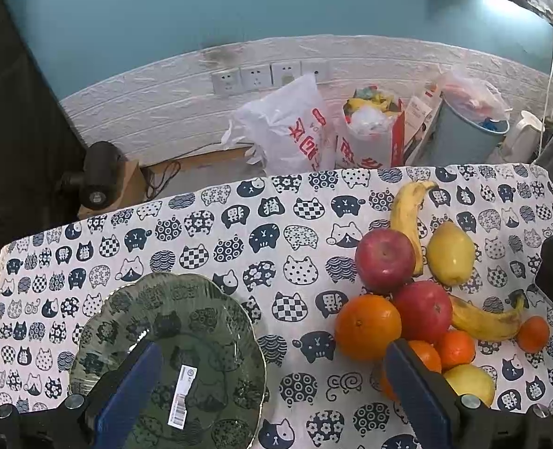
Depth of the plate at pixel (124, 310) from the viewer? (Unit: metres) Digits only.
0.340
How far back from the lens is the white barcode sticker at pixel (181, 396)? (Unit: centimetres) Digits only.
26.7
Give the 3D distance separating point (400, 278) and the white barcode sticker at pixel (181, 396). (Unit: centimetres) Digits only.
27.5
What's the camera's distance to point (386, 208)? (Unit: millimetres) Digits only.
384
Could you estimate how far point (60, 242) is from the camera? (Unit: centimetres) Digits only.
39.4
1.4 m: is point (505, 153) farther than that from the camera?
no
